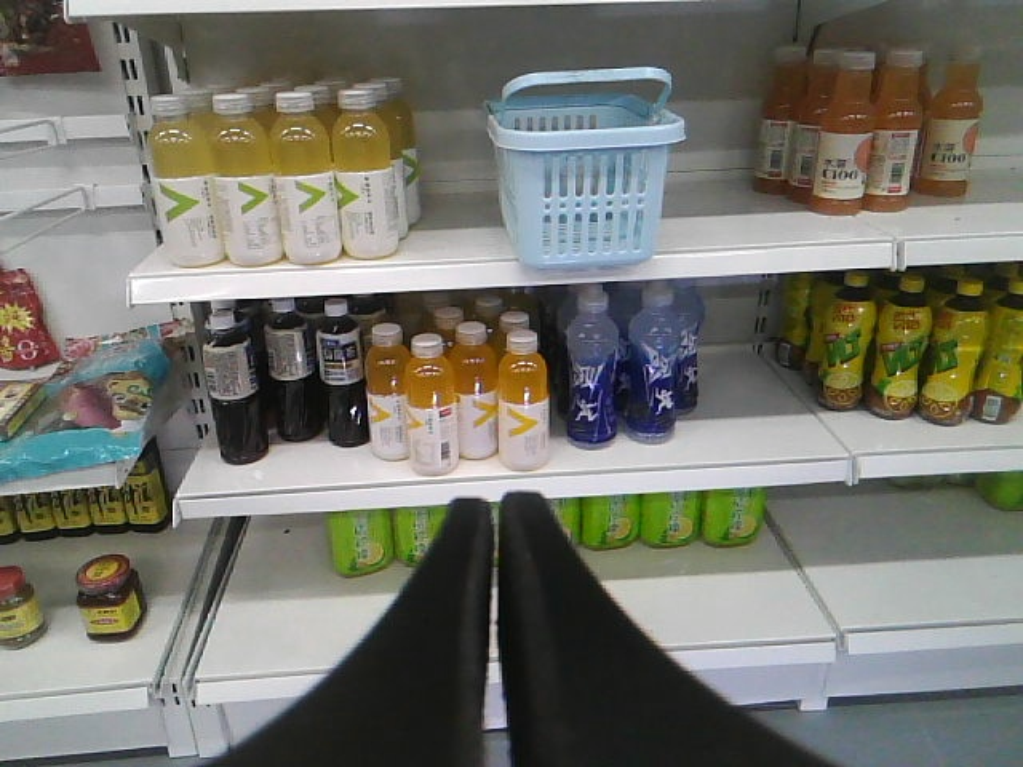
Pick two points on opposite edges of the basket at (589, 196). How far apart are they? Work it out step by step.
Physical size ≈ 20.4 cm
Opposite edges: (582, 70), (594, 266)
Apparent size = √((594 - 582)² + (266 - 70)²) = 196 px
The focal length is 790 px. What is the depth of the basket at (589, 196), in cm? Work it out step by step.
Distance from the camera = focal length · physical size / apparent size = 790 · 20.4 / 196 = 82.2 cm
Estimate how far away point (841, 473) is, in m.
1.057
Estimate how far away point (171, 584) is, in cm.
123.4
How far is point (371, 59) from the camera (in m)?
1.141
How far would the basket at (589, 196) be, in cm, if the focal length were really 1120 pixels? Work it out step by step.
Distance from the camera = focal length · physical size / apparent size = 1120 · 20.4 / 196 = 116.6 cm
